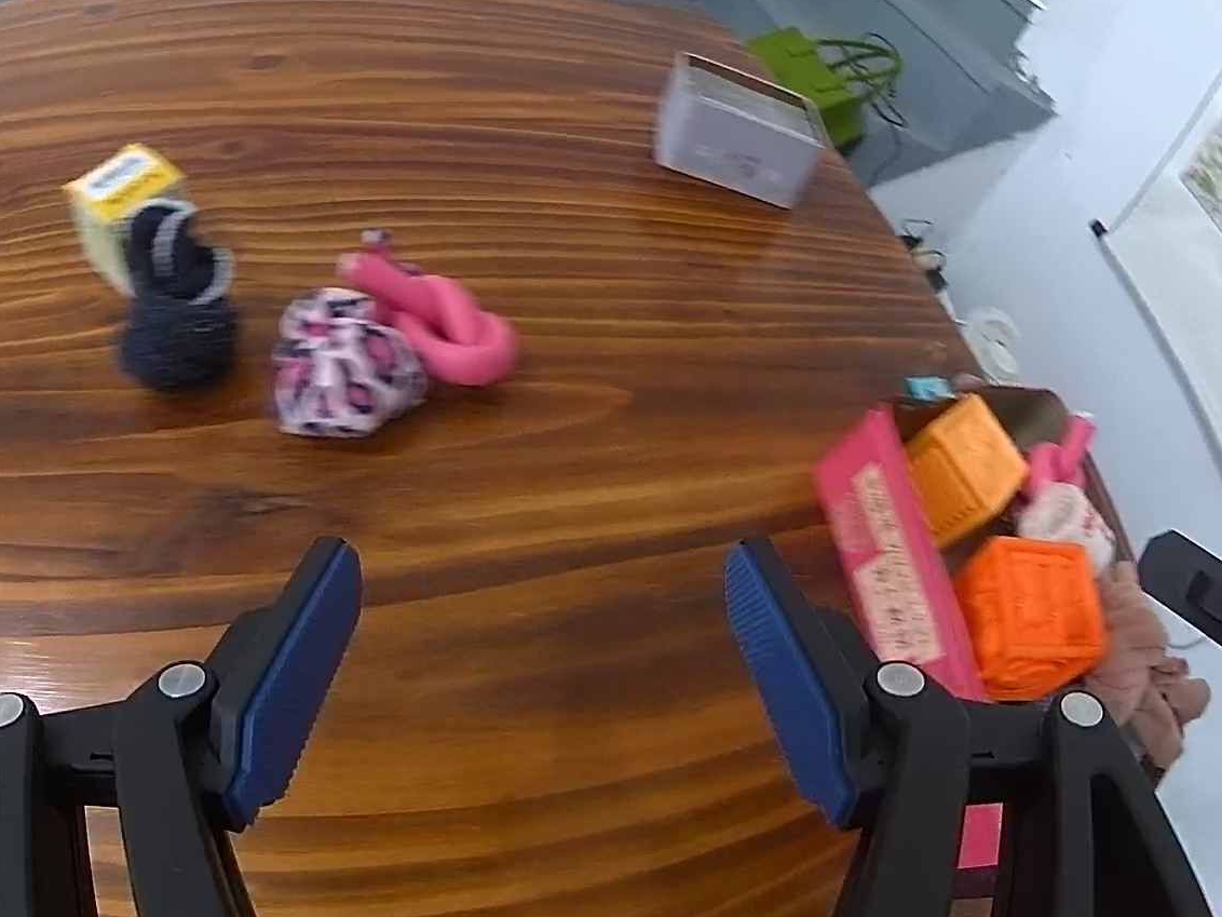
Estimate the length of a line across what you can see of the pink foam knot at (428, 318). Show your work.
Physical span ≈ 8.7 cm
Opposite edges: (347, 254), (504, 378)
Span in pixels = sqrt((504 - 347)^2 + (378 - 254)^2) = 200 px
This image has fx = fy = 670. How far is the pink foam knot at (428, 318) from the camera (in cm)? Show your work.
Distance = focal length * physical span / span in pixels = 670 * 8.7 / 200 = 29.1 cm
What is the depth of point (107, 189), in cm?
24.7
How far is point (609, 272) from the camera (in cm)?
36.2
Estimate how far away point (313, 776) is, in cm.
18.5
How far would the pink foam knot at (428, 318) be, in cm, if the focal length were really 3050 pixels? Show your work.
Distance = focal length * physical span / span in pixels = 3050 * 8.7 / 200 = 132.7 cm
